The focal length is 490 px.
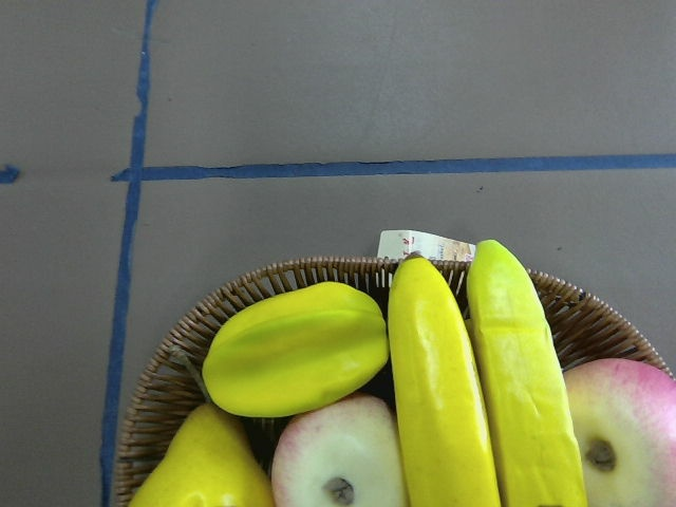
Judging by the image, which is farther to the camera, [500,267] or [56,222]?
[56,222]

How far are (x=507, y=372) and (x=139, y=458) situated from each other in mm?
203

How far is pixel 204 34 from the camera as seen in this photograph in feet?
1.21

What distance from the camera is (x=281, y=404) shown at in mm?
241

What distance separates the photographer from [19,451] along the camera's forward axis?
0.31m

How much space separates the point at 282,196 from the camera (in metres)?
0.34

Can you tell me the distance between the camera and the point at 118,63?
367 mm

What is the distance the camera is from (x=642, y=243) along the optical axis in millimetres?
321

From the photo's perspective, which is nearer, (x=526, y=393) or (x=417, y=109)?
(x=526, y=393)

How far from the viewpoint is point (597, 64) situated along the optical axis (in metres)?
0.35

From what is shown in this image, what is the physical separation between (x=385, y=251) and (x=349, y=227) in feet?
0.10

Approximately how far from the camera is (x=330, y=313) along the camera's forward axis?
9.73 inches

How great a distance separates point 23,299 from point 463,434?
0.30 metres

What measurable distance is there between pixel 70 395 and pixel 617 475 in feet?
1.03

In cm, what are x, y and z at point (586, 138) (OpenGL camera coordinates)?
(17.1, 7.8, -33.7)

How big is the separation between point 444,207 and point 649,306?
14.4 cm

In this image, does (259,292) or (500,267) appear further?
(259,292)

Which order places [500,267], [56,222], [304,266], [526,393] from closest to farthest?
[526,393]
[500,267]
[304,266]
[56,222]

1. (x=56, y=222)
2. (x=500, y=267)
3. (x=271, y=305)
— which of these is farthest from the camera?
(x=56, y=222)

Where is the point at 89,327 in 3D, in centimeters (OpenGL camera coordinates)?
(-16.7, -5.1, -32.7)

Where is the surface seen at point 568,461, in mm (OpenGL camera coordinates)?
(95, -87, -202)

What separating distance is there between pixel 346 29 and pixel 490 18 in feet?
0.35

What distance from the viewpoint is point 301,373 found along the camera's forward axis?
0.24m
